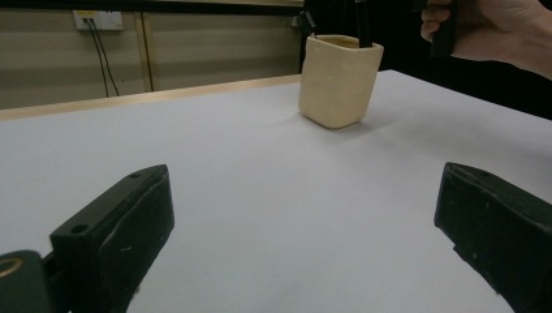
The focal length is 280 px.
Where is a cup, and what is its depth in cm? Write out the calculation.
Pixel: (339, 81)
Edge pixels: (302, 72), (371, 91)
Apparent span = sqrt((371 - 302)^2 + (91 - 72)^2) = 72 px
Real span ≈ 9.6 cm
Distance from the camera = focal length * real span / apparent span = 280 * 9.6 / 72 = 37.3 cm
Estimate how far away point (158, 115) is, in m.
0.380
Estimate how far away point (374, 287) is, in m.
0.192
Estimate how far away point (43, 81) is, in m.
1.161
